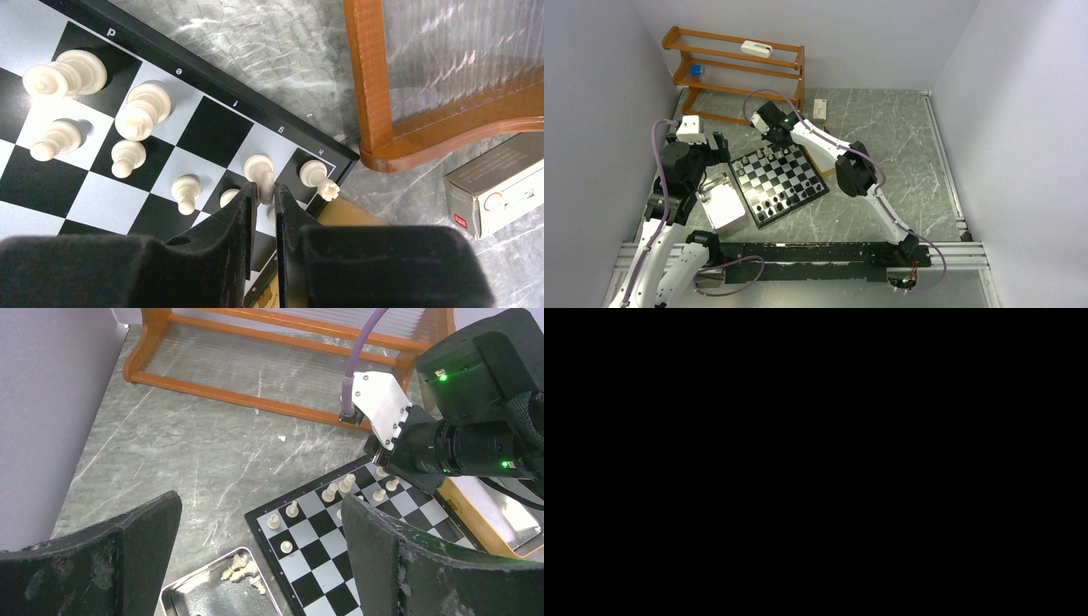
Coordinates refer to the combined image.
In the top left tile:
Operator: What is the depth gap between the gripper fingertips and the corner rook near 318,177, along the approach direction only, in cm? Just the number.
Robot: 1.8
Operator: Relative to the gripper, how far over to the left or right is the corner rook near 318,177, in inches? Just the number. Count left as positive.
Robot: -1.2
